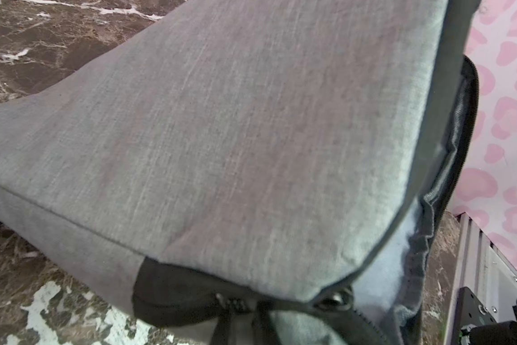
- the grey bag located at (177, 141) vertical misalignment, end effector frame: 0.04 meters up.
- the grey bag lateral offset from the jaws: 0.03 meters to the left.
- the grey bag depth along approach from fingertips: 0.05 meters.
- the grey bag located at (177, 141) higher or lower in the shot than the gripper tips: Higher.
